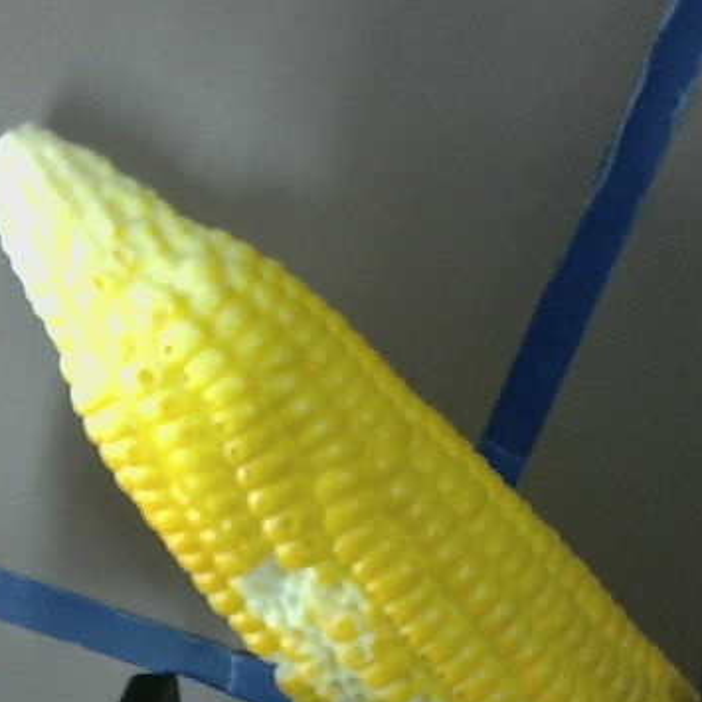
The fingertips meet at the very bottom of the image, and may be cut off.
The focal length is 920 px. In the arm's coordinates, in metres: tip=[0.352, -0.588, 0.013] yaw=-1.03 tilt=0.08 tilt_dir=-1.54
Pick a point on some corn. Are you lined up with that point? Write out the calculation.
Corn: at (469, 669)
Where the gripper would land: (434, 694)
Error right in the picture ≈ 0.002 m
Error up in the picture ≈ 0.019 m
Picture right, in the arm's axes = (cos(yaw), sin(yaw)) = (cos(-1.03), sin(-1.03)) = (0.515, -0.857)
Picture up, in the arm's axes = (-sin(yaw), cos(yaw)) = (0.857, 0.515)
Move = error right * picture right + error up * picture up = 0.002 * (0.515, -0.857) + 0.019 * (0.857, 0.515) = (0.017, 0.008) m
Target = tip + move = (0.352, -0.588) + (0.017, 0.008) = (0.369, -0.580) m
Distance to move = sqrt(0.017^2 + 0.008^2) = 0.019 m
Lined up (within 0.02 m)? 0.019 < 0.02, so yes
